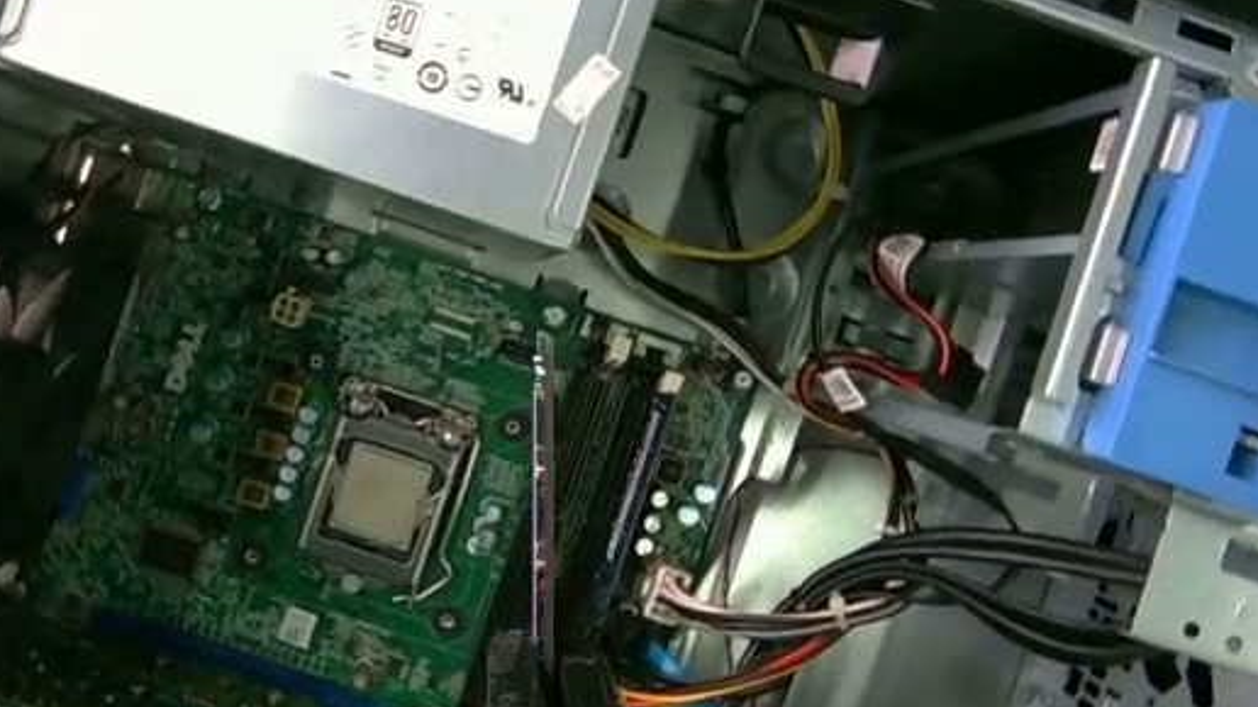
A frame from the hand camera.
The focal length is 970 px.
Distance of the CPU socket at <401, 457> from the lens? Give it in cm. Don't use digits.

Thirty-five centimetres

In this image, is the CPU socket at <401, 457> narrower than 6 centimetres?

Yes

